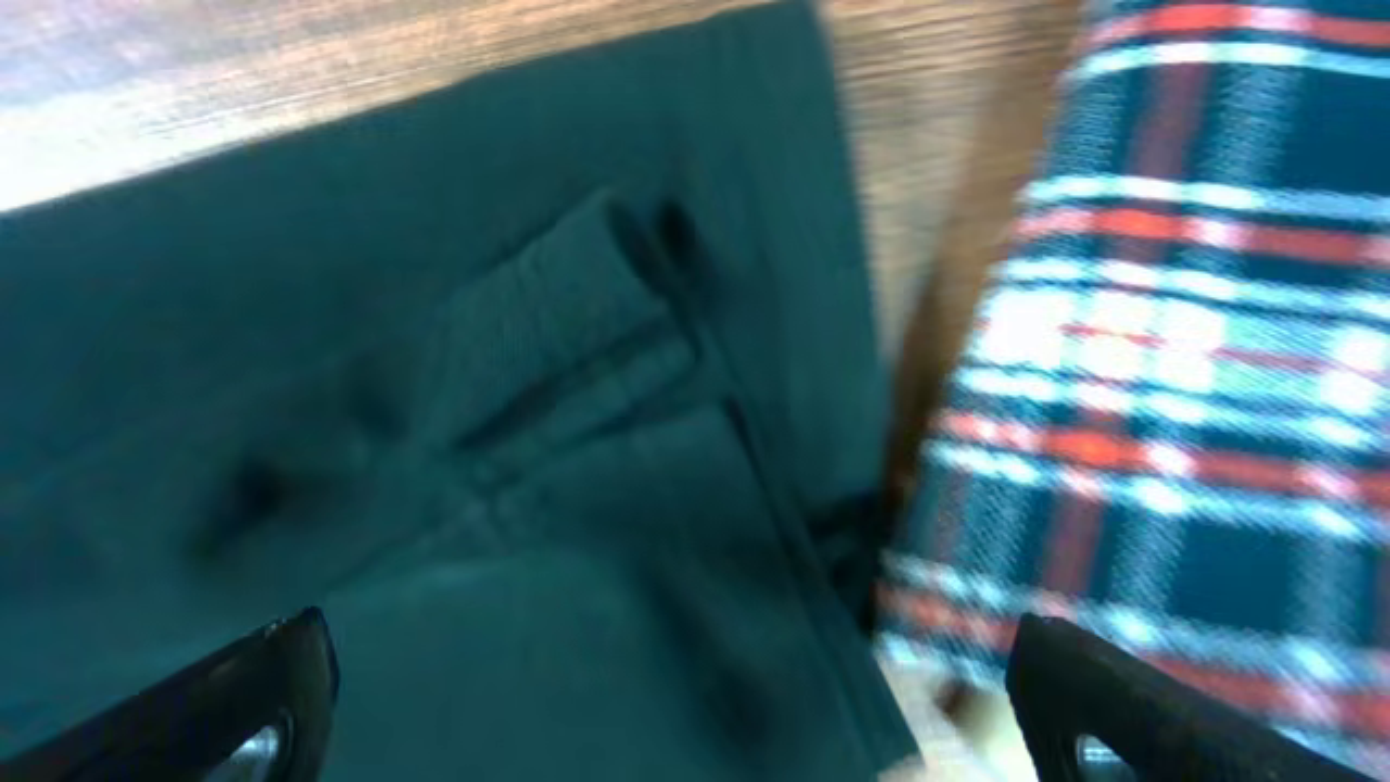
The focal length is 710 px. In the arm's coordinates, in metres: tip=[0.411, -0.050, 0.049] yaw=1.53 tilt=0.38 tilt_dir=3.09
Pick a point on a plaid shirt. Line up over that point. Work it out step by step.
Plaid shirt: at (1152, 502)
Going straight down, the gripper lands at: (687, 537)
Offset right in the picture: about 0.077 m
Offset up in the picture: about 0.015 m
Picture right, in the arm's axes = (cos(yaw), sin(yaw)) = (cos(1.53), sin(1.53)) = (0.041, 0.999)
Picture up, in the arm's axes = (-sin(yaw), cos(yaw)) = (-0.999, 0.041)
Move = offset right * picture right + offset up * picture up = 0.077 * (0.041, 0.999) + 0.015 * (-0.999, 0.041) = (-0.012, 0.078) m
New position = tip + move = (0.411, -0.050) + (-0.012, 0.078) = (0.399, 0.028) m
Distance to move = sqrt((-0.012)^2 + 0.078^2) = 0.079 m
Lined up already (within 0.02 m)? 0.079 >= 0.02, so no
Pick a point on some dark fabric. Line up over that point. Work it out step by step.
Dark fabric: at (441, 368)
Going straight down, the gripper lands at: (687, 537)
Offset right in the picture: about -0.053 m
Offset up in the picture: about 0.036 m
Picture right, in the arm's axes = (cos(yaw), sin(yaw)) = (cos(1.53), sin(1.53)) = (0.041, 0.999)
Picture up, in the arm's axes = (-sin(yaw), cos(yaw)) = (-0.999, 0.041)
Move = offset right * picture right + offset up * picture up = -0.053 * (0.041, 0.999) + 0.036 * (-0.999, 0.041) = (-0.038, -0.051) m
New position = tip + move = (0.411, -0.050) + (-0.038, -0.051) = (0.373, -0.101) m
Distance to move = sqrt((-0.038)^2 + (-0.051)^2) = 0.064 m
Lined up already (within 0.02 m)? 0.064 >= 0.02, so no
